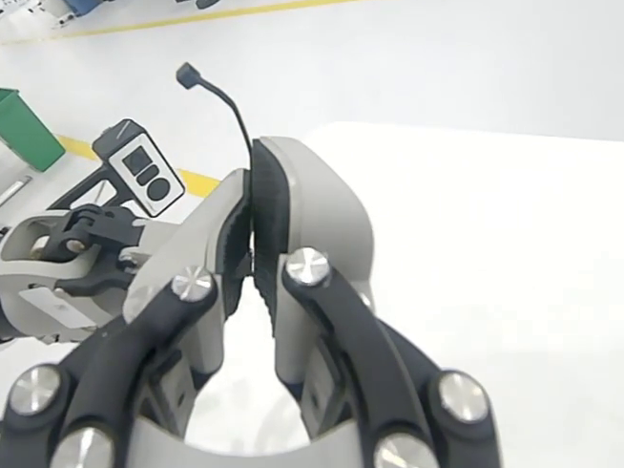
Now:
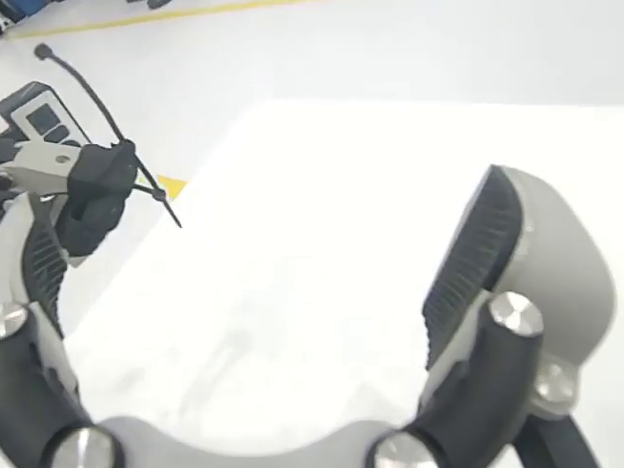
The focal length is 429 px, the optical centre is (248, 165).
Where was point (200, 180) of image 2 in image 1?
hidden
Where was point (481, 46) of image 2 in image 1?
[550, 49]
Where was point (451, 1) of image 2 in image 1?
[517, 0]
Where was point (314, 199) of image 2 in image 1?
[388, 232]
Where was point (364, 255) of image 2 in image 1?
[446, 299]
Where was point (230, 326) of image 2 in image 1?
hidden
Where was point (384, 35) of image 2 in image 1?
[442, 37]
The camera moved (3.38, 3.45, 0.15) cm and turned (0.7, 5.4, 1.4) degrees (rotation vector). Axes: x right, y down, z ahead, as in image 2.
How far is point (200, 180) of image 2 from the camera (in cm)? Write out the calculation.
In image 1: hidden, so can't triangulate
Estimated depth ≈ 52.9 cm
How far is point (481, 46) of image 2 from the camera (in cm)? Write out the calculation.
In image 1: (550, 49)
Lens distortion: small
With the camera's turn undone = (550, 49) rotated by (-0.7, -5.4, -1.4) degrees = (490, 55)
Shift in x = 490 − 481 = 9 px, too small to triangulate
Estimated depth ≈ 159.2 cm
